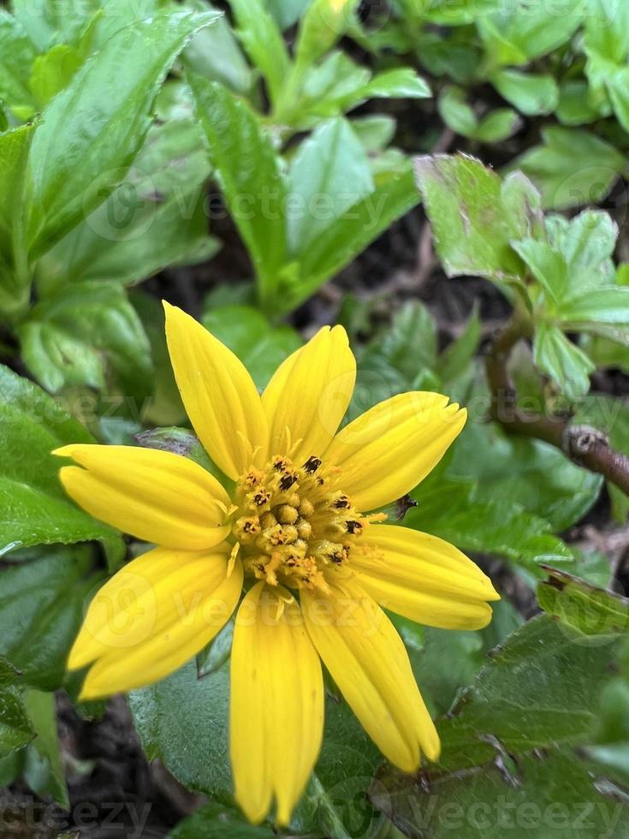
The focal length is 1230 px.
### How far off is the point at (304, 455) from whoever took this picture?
7.7 centimetres.

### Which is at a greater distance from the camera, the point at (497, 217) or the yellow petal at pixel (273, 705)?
The point at (497, 217).

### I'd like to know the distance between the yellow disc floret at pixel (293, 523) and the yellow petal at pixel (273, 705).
1.3 centimetres.

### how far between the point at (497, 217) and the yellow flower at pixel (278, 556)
3.2 centimetres.

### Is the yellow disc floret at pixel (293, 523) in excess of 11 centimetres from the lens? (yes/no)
No.

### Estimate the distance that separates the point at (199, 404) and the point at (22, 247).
2.0 centimetres.

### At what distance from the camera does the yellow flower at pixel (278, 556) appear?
7.3 centimetres.

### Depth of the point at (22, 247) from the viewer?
8.3 centimetres.

